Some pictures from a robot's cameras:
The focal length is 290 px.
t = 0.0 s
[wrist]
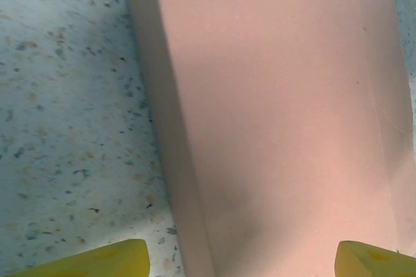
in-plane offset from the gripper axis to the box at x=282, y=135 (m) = 0.016 to the right / 0.025 up
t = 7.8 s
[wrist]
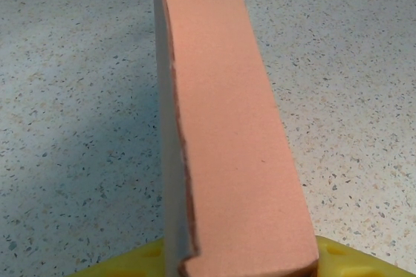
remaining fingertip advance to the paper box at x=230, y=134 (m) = 0.014
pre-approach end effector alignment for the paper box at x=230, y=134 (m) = 0.004 to the left / 0.036 up
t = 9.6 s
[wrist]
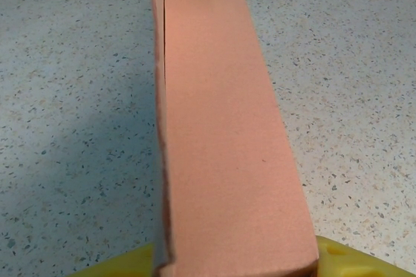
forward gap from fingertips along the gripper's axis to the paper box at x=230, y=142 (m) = 0.013
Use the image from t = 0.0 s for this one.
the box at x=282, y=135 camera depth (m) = 0.116
